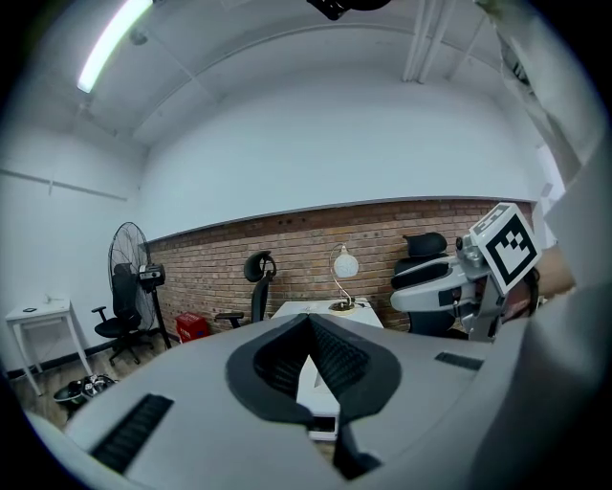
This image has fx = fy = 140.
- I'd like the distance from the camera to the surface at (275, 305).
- 1122 millimeters
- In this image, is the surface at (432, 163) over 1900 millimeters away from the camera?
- no
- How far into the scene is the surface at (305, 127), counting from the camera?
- 970 millimeters
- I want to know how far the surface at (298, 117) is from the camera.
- 979 millimeters
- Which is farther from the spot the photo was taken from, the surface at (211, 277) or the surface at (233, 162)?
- the surface at (211, 277)
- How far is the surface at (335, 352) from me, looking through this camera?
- 74 millimeters
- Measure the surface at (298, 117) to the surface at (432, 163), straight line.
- 1137 millimeters
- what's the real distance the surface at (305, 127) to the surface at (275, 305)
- 1474 millimeters
